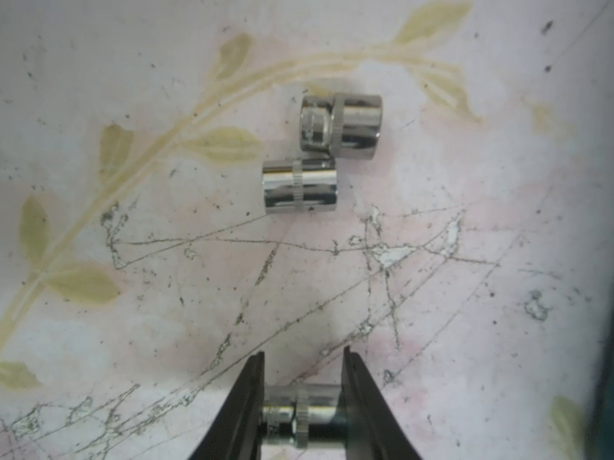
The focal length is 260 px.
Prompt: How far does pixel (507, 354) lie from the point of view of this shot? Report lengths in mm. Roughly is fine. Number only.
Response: 110

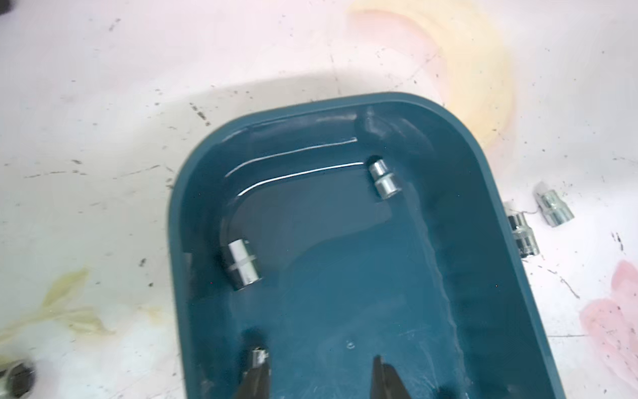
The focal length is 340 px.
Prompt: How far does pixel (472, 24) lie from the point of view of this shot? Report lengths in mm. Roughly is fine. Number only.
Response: 284

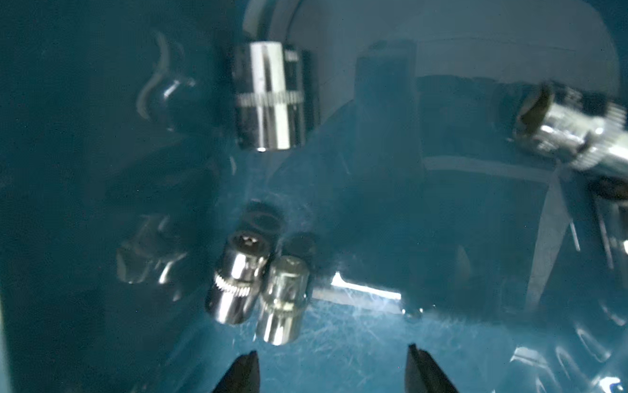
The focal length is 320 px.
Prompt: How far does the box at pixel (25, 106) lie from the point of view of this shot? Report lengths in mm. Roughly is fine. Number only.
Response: 49

